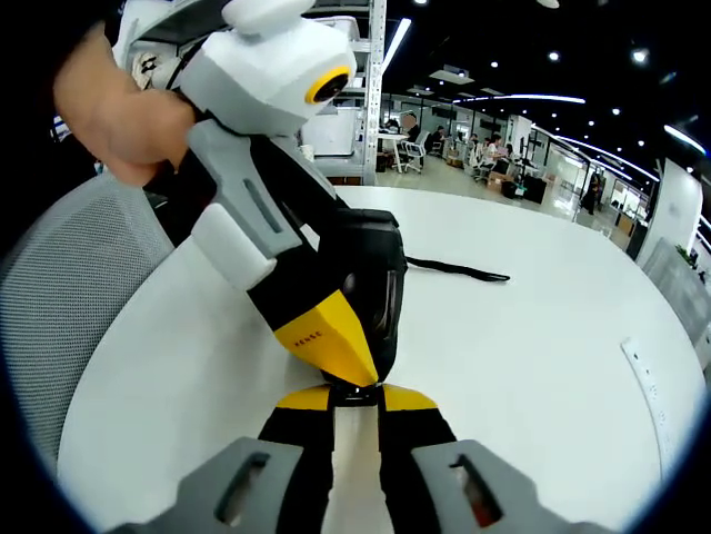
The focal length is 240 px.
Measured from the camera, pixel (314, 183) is 0.154m away.
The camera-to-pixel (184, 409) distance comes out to 0.101m.
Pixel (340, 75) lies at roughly 0.081m from the camera.
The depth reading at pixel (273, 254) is 0.072m.
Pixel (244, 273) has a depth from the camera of 0.069m.
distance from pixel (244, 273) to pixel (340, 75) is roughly 0.099m
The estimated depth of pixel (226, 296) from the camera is 0.190m.
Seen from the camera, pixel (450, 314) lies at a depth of 0.188m.
